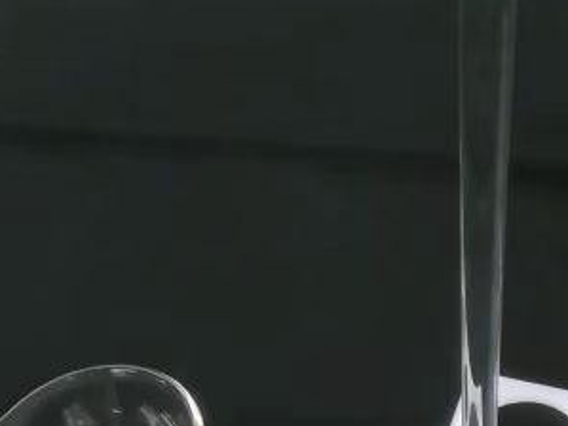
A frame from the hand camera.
shallower of point (327,59) and point (67,369)	point (67,369)
point (156,122) depth estimate	611 mm
distant one of point (213,229), point (173,4)	point (173,4)
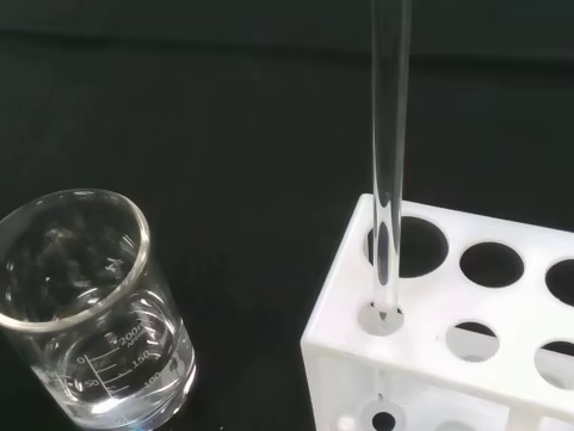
shallower of the rack located at (506,353) and point (345,246)	the rack located at (506,353)
point (191,295) depth estimate	368 mm
distant one of point (272,213), point (495,232)	point (272,213)
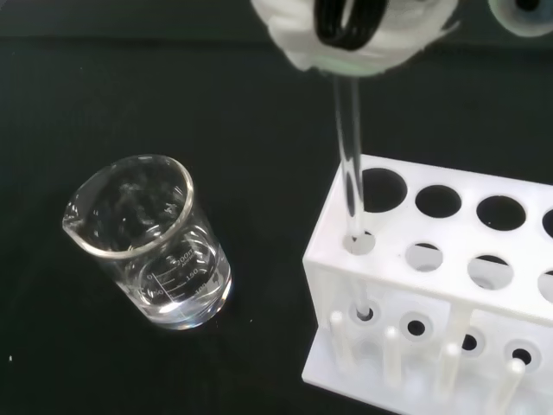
shallower of point (317,193) and point (472,301)	point (472,301)
point (379,151) depth estimate	393 mm
distant one of point (13,93), point (81,328)	point (13,93)
